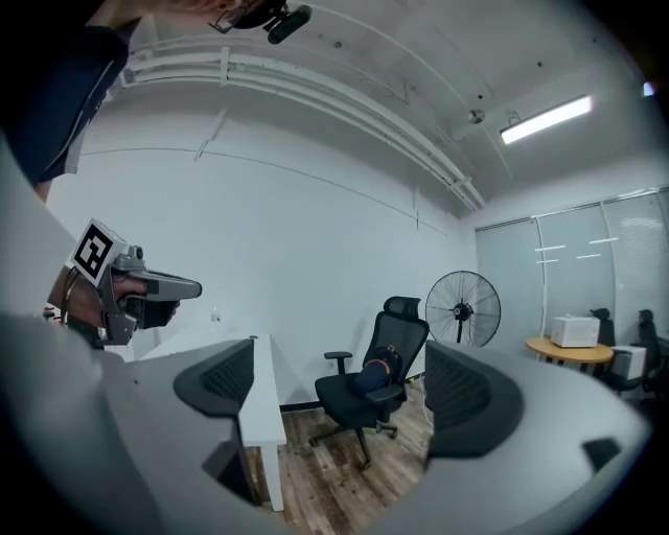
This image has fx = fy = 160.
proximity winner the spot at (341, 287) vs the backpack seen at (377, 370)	The backpack seen at (377, 370)
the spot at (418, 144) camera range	1335 mm
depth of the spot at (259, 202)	1141 mm
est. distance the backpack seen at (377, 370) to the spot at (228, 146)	2134 mm
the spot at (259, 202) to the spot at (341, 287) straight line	988 mm
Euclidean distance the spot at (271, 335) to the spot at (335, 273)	727 mm
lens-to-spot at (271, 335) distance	1102 mm
